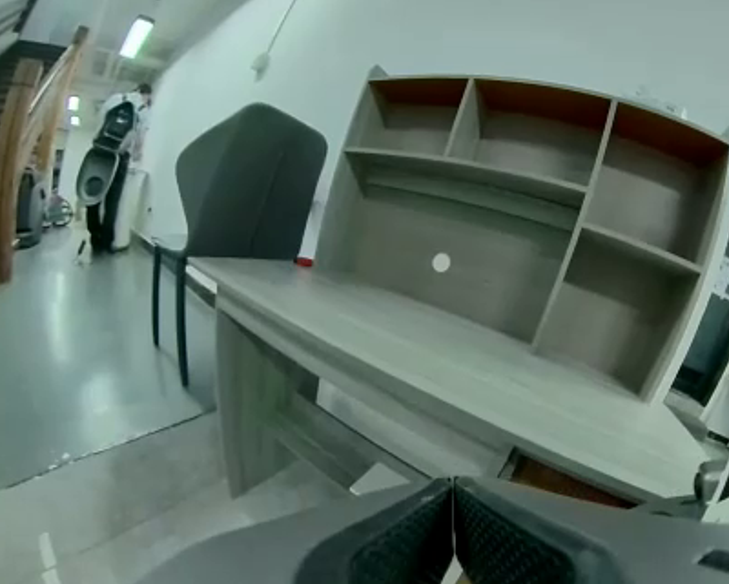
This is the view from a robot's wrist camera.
The point at x=217, y=172 is at a depth of 65.3 centimetres.
The distance from the camera to the dark chair seen at x=241, y=179 is 70.2 centimetres.
In this image, the depth of the point at x=409, y=371 is roughly 28.6 centimetres.
The distance from the camera to the point at x=633, y=378 comes out to 39.2 centimetres.
